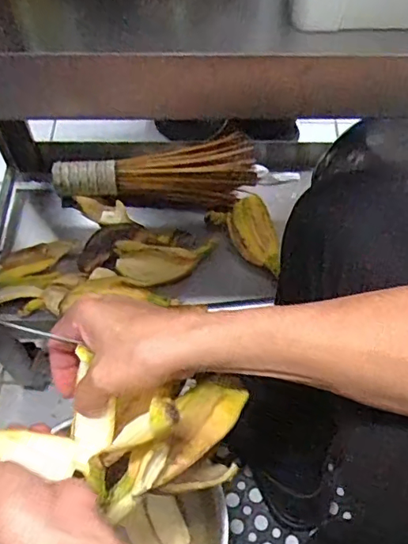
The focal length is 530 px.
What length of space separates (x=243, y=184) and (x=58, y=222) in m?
0.276

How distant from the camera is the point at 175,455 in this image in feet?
1.356

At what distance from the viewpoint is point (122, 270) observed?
0.717 m

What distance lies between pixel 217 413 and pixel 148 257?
33.9 cm

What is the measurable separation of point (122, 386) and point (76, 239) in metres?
0.463

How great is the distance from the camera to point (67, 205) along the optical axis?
0.796m

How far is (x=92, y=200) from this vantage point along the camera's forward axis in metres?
0.794

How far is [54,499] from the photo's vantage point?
1.116 feet

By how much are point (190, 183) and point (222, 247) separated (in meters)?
0.104

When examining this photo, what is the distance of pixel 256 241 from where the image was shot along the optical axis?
2.420 ft

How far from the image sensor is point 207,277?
0.749 meters

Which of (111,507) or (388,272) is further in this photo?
(388,272)

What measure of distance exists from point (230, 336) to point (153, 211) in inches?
18.38

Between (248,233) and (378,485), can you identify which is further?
(248,233)

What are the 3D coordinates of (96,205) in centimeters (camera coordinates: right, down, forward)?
(-15.9, -9.8, 79.6)

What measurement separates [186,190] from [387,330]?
1.600 ft

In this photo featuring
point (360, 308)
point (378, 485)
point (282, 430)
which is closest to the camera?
point (360, 308)

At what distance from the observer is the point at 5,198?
80.2 centimetres

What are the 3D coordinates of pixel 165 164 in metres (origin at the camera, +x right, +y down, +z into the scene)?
(-0.054, -0.154, 0.770)

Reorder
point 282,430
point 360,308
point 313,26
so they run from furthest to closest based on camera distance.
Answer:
point 282,430, point 313,26, point 360,308

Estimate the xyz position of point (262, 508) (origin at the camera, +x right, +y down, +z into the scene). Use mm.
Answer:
(84, 336, 738)

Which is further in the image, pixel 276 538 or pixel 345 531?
pixel 276 538

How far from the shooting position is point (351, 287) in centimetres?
47.3
